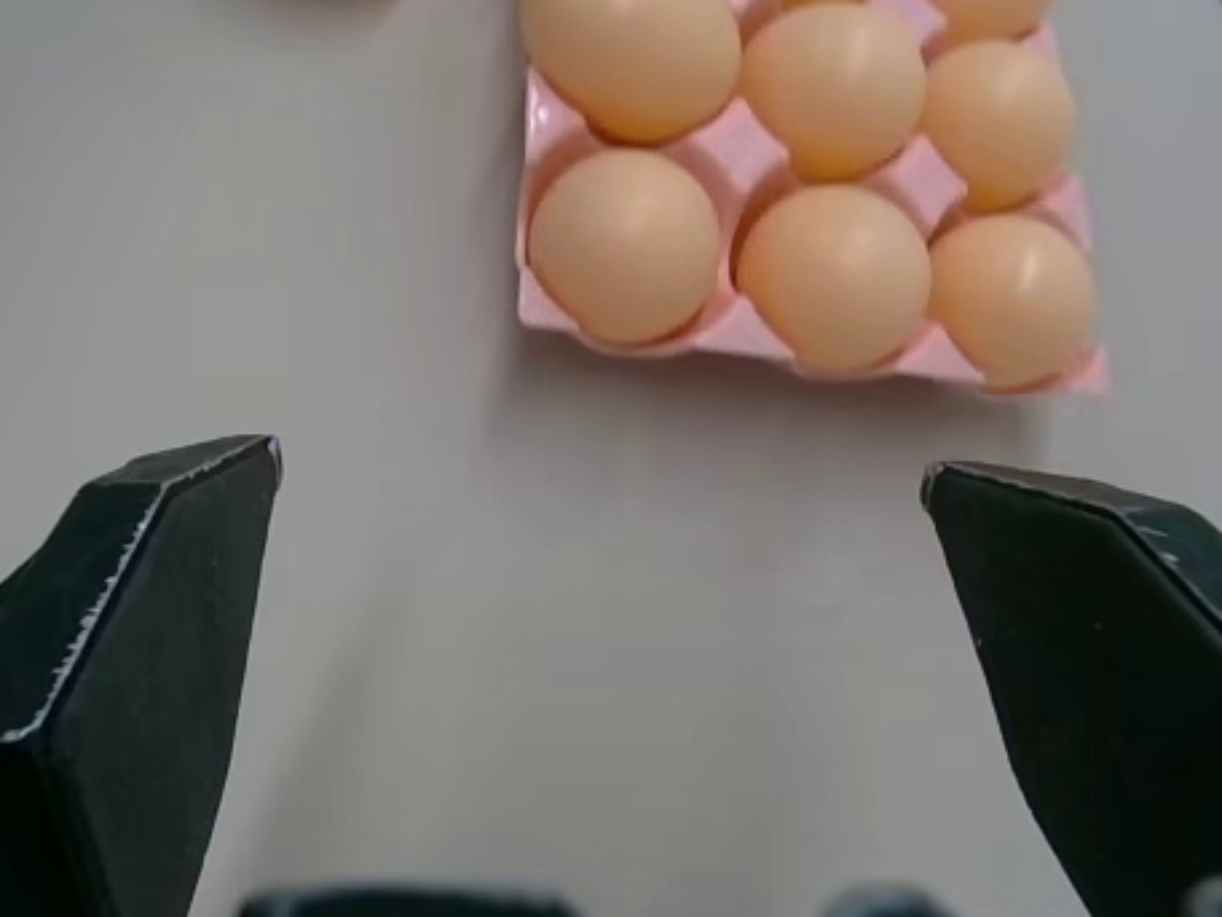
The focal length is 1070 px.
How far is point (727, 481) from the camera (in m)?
0.233
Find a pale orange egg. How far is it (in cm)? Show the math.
Pixel: (1014, 288)
Endpoints: (958, 226), (1074, 364)
Size in the image = √((1074 − 958)² + (364 − 226)²) = 180 px
Real size ≈ 3.8 cm
Distance from the camera = focal length × real size ÷ size in the image = 1070 × 3.8 ÷ 180 = 22.6 cm
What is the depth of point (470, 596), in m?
0.208
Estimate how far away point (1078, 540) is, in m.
0.078
